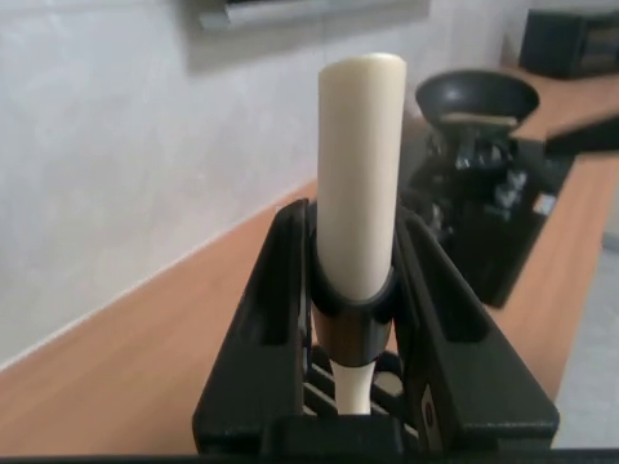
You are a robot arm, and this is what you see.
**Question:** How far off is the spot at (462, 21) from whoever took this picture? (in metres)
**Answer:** about 1.311 m

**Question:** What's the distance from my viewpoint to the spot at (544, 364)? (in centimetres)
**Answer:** about 49.6 cm

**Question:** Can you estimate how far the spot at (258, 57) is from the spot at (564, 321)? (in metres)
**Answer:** about 0.647 m

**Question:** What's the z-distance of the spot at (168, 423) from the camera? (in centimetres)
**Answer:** about 45.7 cm

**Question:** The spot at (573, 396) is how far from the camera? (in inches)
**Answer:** about 53.8 in

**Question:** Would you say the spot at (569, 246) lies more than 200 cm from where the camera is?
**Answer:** no

